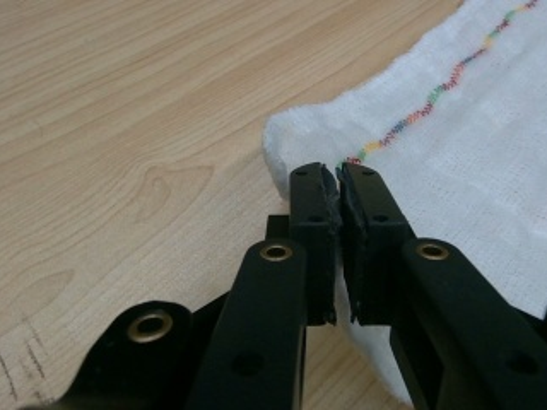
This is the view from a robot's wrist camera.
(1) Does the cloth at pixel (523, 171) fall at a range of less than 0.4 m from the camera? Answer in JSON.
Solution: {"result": true}
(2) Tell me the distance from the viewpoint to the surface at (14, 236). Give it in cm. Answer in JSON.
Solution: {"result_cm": 15.0}
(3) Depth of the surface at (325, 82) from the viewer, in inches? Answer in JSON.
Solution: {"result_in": 7.1}
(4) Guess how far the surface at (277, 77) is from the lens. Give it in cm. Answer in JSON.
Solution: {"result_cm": 18.3}
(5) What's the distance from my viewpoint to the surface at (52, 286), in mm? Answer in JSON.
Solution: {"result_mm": 141}
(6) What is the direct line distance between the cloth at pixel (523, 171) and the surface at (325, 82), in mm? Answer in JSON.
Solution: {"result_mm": 101}
